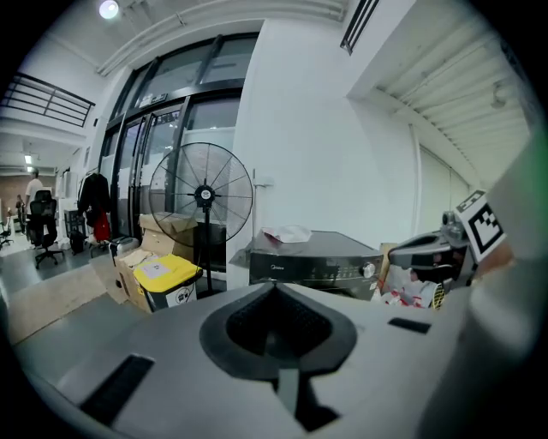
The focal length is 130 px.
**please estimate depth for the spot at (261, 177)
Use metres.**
Somewhere near 1.161 metres.

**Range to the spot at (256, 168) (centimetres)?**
The camera is 116.2 centimetres from the spot at (256, 168).

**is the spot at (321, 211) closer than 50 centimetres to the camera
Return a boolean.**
False

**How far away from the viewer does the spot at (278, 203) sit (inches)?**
Its depth is about 47.2 inches.

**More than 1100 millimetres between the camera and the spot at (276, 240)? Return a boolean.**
False

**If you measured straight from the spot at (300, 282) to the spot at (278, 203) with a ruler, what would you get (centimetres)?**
About 83.5 centimetres, straight-line.

